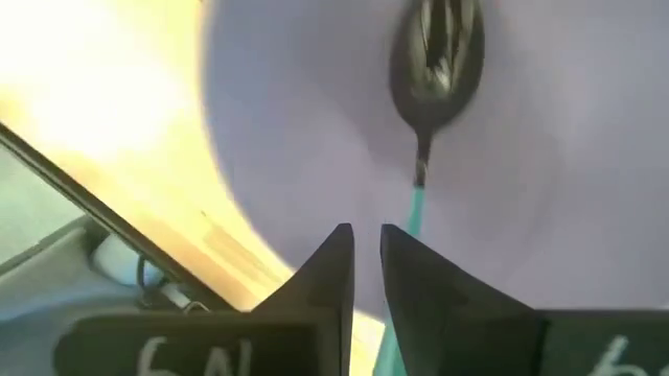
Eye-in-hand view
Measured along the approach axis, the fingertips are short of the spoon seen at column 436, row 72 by 5.7 centimetres.
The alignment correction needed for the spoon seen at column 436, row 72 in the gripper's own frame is 3.4 centimetres right and 5.0 centimetres up.
